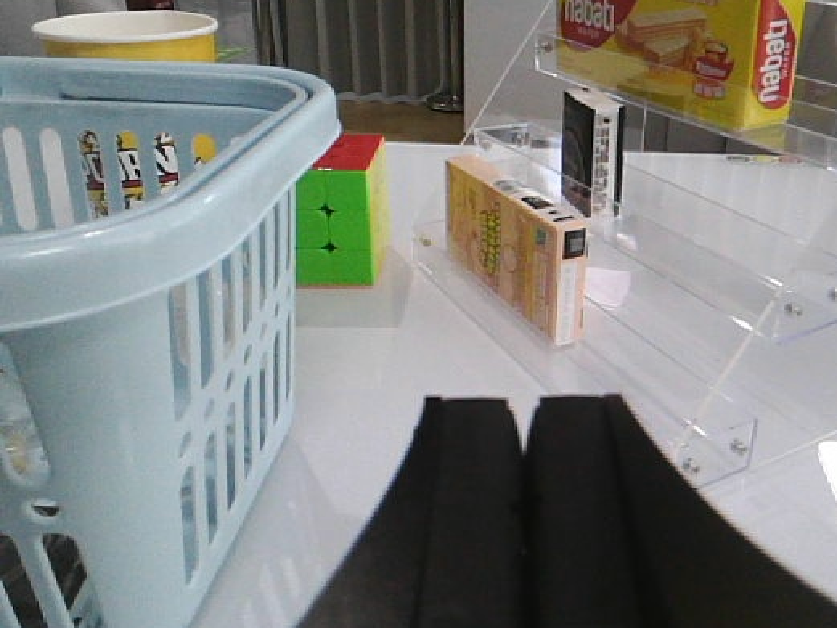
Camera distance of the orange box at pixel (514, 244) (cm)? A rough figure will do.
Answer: 52 centimeters
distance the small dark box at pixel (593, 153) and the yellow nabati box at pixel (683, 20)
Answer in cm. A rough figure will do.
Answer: 10 centimeters
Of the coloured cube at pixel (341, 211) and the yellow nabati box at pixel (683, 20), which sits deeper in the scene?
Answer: the coloured cube
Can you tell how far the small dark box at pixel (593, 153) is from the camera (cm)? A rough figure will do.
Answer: 50 centimeters
